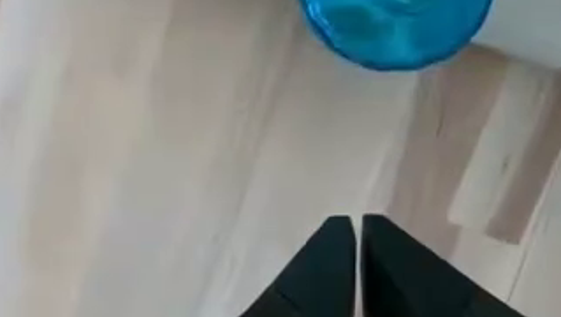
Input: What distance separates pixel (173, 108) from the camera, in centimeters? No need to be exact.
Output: ~31 cm
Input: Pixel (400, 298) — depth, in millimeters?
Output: ~74 mm
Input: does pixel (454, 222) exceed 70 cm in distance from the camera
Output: nope
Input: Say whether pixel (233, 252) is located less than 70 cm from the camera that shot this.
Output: yep
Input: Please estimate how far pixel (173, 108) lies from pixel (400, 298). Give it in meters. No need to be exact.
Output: ~0.25 m
